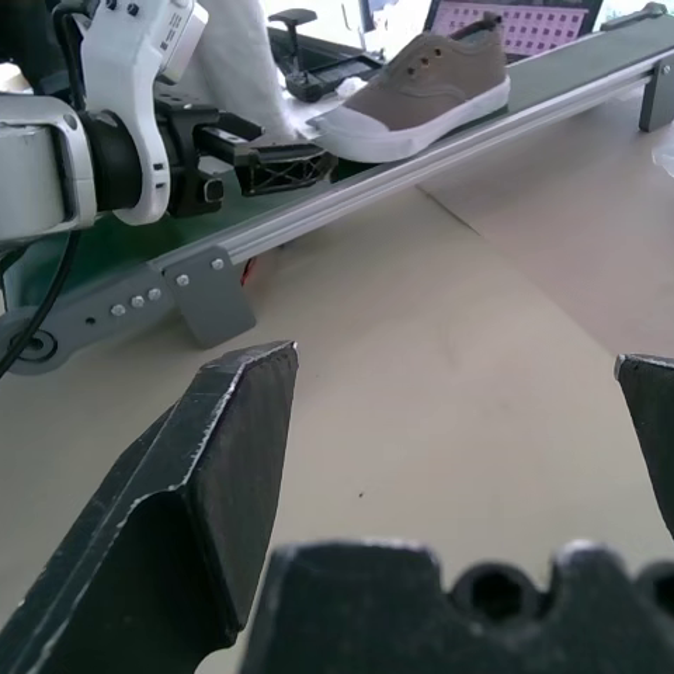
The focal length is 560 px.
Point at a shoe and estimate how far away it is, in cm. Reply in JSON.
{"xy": [445, 83], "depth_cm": 37.3}
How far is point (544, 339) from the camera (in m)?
0.333
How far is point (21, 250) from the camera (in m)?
0.343
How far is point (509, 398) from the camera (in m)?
0.302
